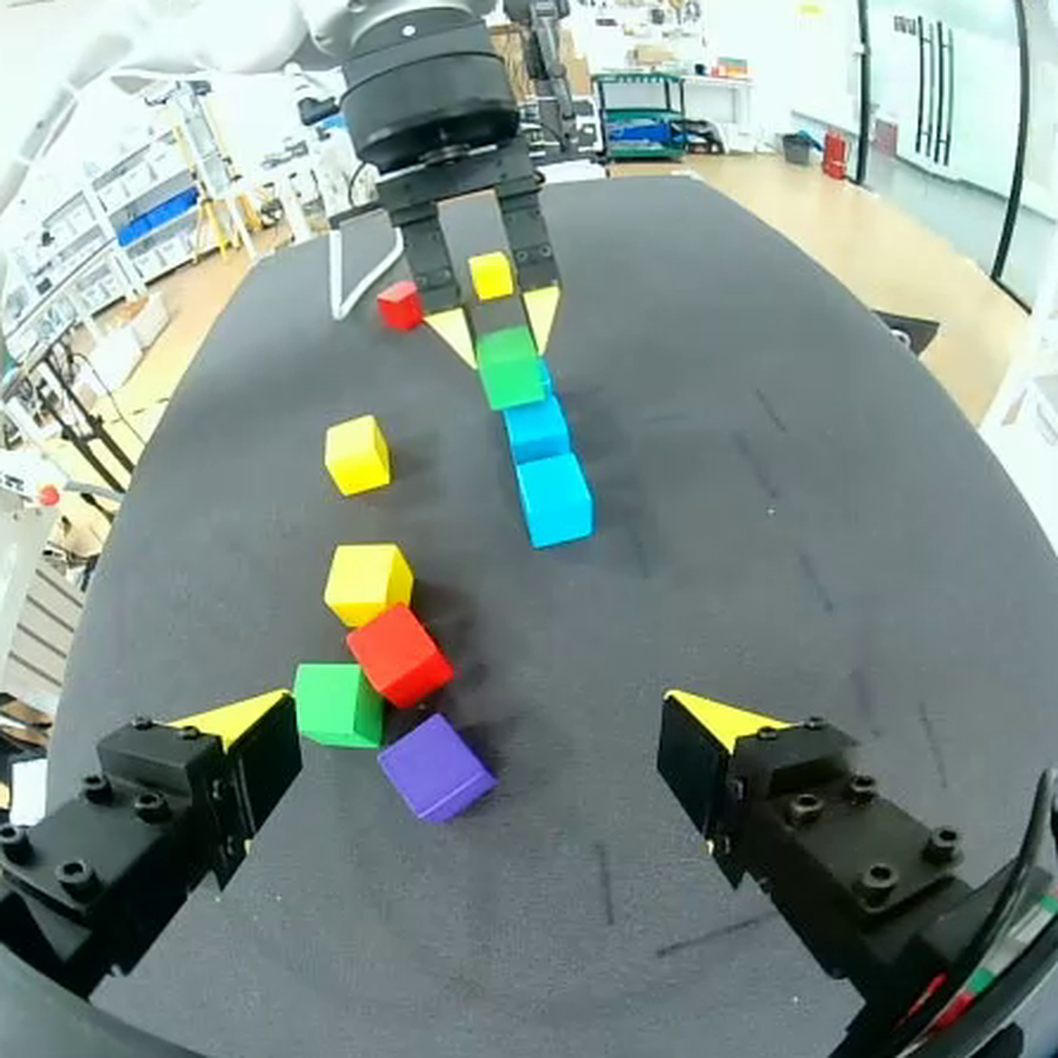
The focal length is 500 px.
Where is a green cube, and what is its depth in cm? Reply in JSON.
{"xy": [335, 700], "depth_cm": 18.4}
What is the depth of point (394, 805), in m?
0.183
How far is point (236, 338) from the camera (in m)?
0.466
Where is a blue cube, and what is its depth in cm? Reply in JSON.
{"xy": [553, 482], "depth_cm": 23.2}
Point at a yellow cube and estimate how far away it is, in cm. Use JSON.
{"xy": [357, 459], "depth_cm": 27.2}
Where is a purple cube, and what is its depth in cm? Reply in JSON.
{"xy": [430, 767], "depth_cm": 16.3}
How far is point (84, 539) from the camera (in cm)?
156.7
